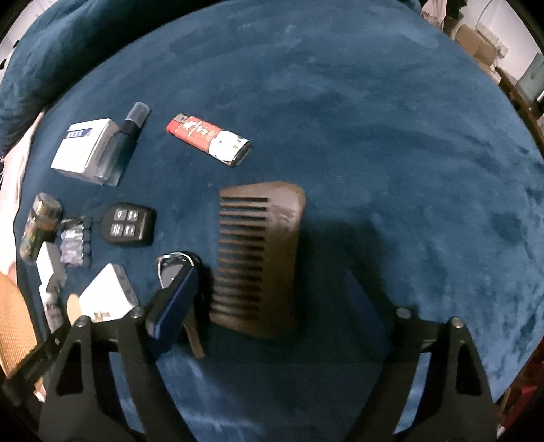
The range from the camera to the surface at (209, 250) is 13.3cm.
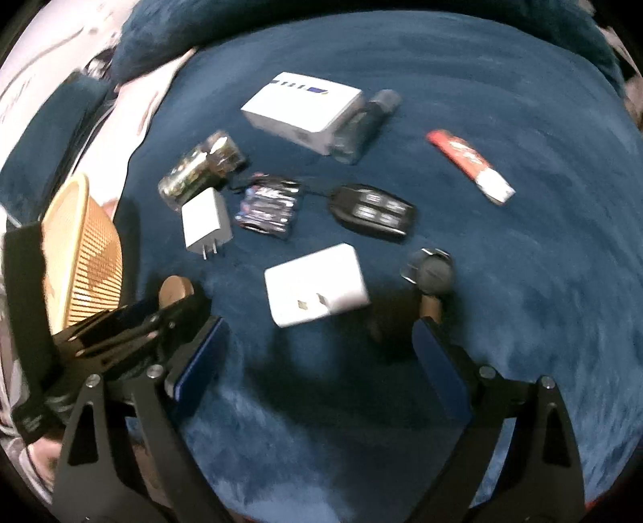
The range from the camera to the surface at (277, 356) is 16.7cm.
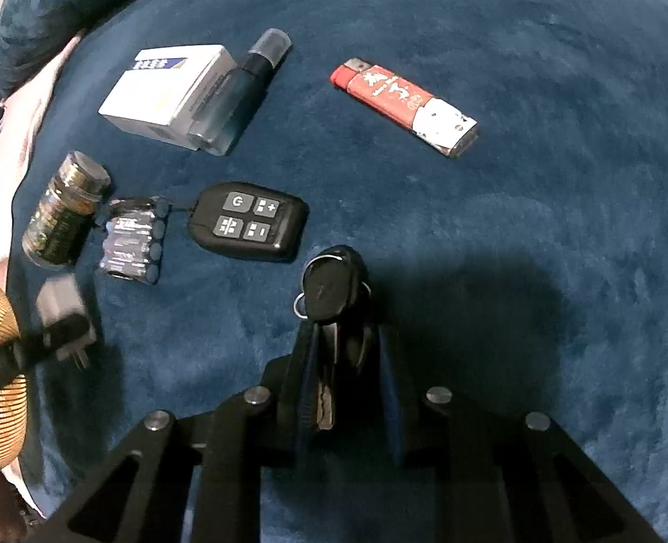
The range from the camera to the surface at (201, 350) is 15.1cm.
